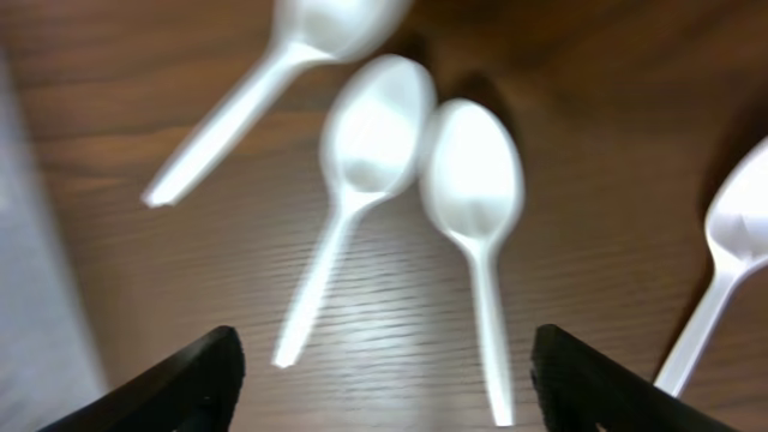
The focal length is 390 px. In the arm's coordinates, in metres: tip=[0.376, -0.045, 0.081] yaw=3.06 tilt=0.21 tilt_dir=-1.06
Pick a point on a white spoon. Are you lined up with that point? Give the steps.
White spoon: at (329, 30)
Where the gripper would land: (404, 240)
Offset right in the image ≈ -0.032 m
Offset up in the image ≈ 0.090 m
Image right, in the arm's axes = (cos(yaw), sin(yaw)) = (cos(3.06), sin(3.06)) = (-0.997, 0.082)
Image up, in the arm's axes = (-sin(yaw), cos(yaw)) = (-0.082, -0.997)
Move = offset right · image right + offset up · image up = -0.032 · (-0.997, 0.082) + 0.090 · (-0.082, -0.997) = (0.025, -0.092) m
New position = tip + move = (0.376, -0.045) + (0.025, -0.092) = (0.401, -0.137) m
Distance to move = √(0.025² + (-0.092)²) = 0.095 m
Lined up (within 0.02 m)? 0.095 ≥ 0.02, so no
